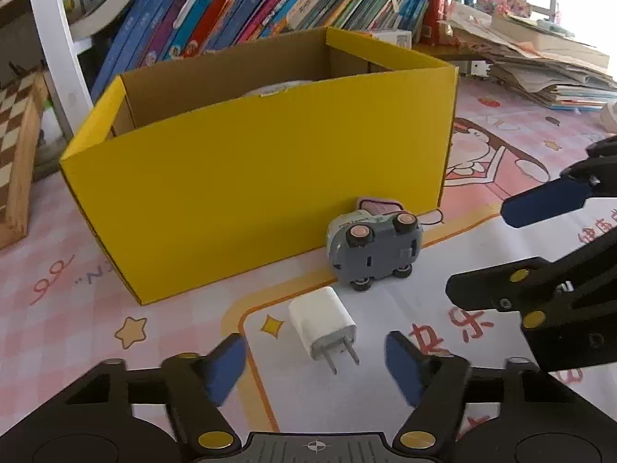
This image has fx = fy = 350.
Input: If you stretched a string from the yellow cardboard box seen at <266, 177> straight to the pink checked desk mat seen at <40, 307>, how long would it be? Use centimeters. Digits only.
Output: 22.6
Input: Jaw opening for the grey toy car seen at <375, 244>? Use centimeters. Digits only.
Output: 6.1
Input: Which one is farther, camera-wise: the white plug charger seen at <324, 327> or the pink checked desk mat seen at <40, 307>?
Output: pink checked desk mat
